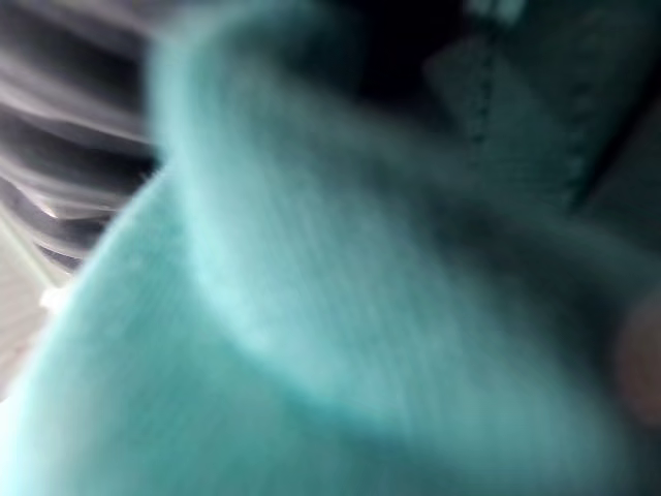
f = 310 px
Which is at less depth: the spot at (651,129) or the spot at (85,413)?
spot at (85,413)
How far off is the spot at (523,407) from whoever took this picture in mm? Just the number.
40
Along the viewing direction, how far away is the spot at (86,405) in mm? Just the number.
47
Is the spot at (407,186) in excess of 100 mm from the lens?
No
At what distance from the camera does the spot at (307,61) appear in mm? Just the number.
49
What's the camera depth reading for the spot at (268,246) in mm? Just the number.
48
